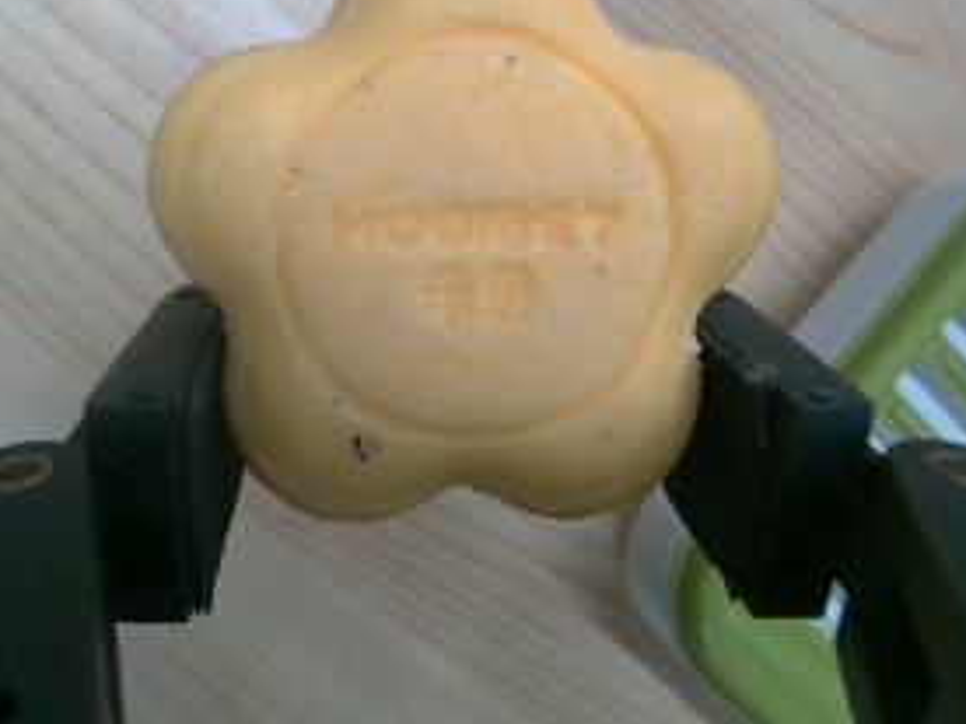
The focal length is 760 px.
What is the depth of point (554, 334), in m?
0.072
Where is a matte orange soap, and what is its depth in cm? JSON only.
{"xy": [460, 180], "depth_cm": 6.8}
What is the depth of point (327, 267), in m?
0.069
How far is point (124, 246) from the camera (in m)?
0.155
